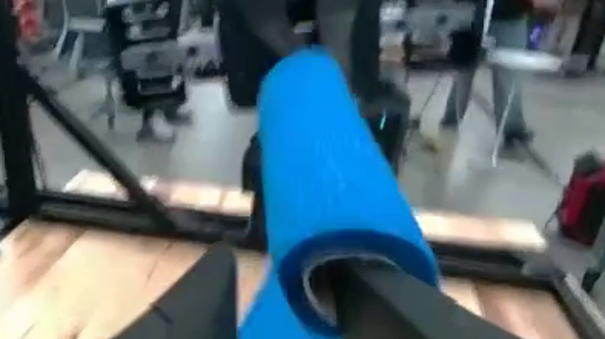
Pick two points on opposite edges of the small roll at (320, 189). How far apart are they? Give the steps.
Physical size: about 3.1 cm
Edge pixels: (266, 215), (386, 159)
Apparent size = sqrt((386 - 266)^2 + (215 - 159)^2) = 132 px
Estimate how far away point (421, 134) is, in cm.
356.3
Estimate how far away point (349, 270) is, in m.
0.089
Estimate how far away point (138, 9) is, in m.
0.247
